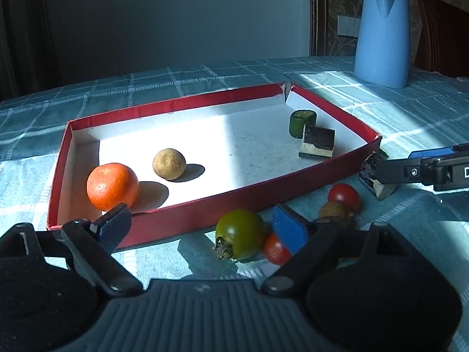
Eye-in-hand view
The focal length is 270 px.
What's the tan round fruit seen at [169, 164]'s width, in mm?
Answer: approx. 29 millimetres
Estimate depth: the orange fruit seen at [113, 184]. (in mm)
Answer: approx. 200 millimetres
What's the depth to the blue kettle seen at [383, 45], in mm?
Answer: approx. 478 millimetres
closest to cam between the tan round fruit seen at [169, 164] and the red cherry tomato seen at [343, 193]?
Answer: the red cherry tomato
